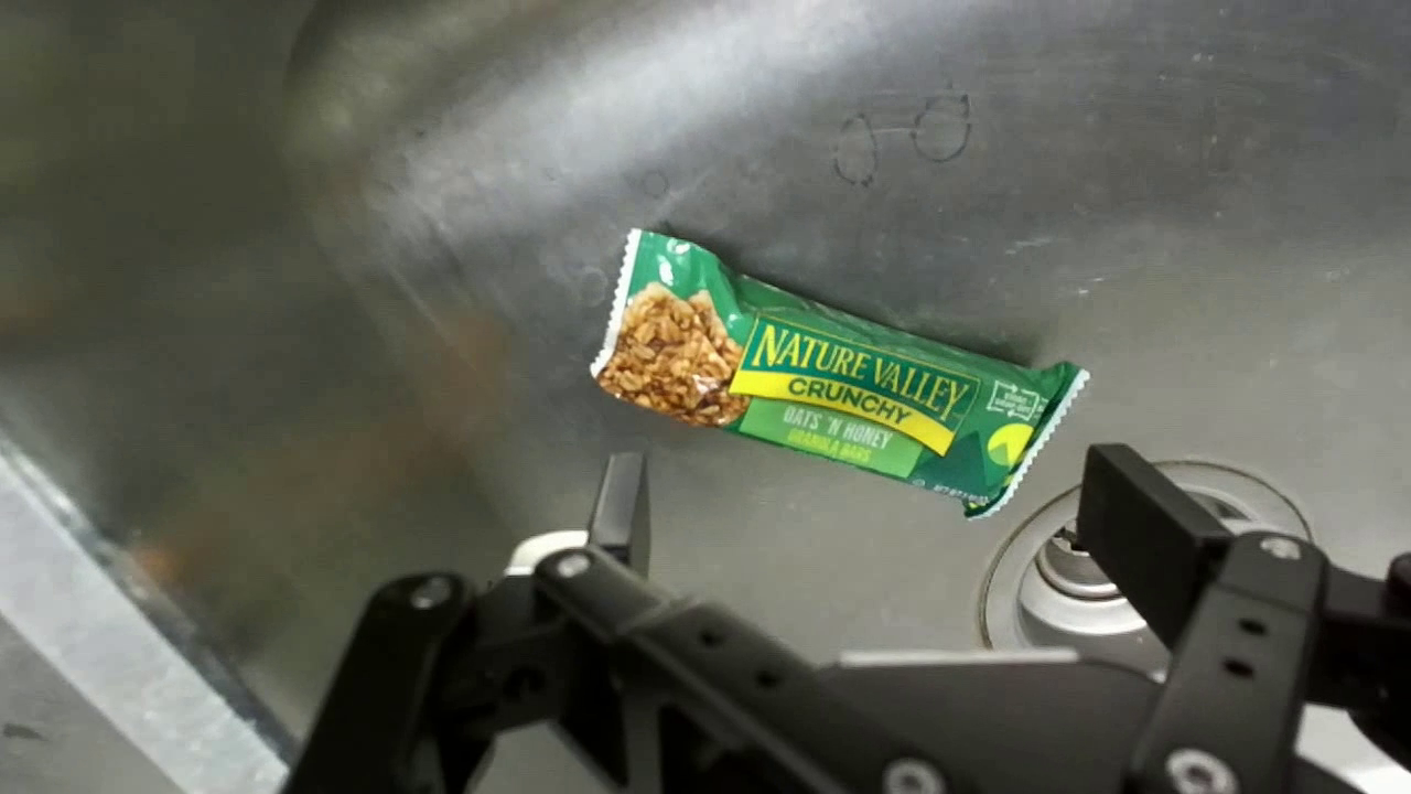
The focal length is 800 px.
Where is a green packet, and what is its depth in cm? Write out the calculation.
Position in the image: (728, 354)
Edge pixels: (612, 310), (1041, 446)
Apparent span = sqrt((1041 - 612)^2 + (446 - 310)^2) = 450 px
Physical span: about 13.2 cm
Depth = focal length * physical span / apparent span = 800 * 13.2 / 450 = 23.5 cm
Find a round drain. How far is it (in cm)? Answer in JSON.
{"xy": [1055, 604], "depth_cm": 30.9}
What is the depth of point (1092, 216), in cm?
22.5
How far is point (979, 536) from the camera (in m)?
0.28
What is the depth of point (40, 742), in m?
0.32
